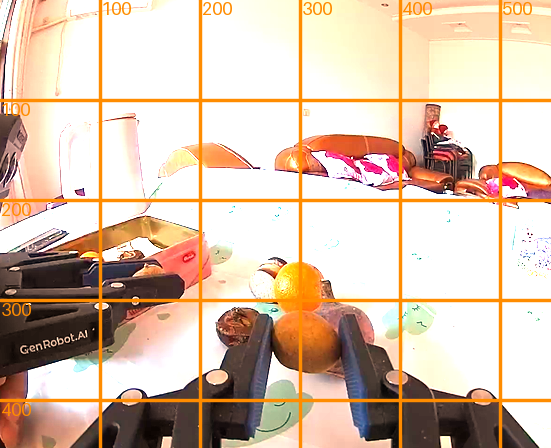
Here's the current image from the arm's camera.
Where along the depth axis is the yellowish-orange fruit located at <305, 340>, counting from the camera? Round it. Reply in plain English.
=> 0.1 metres or so.
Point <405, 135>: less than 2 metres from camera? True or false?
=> False
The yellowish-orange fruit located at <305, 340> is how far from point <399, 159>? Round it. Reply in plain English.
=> About 3.7 metres, straight-line.
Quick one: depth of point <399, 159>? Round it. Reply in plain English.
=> 3.4 metres or so.
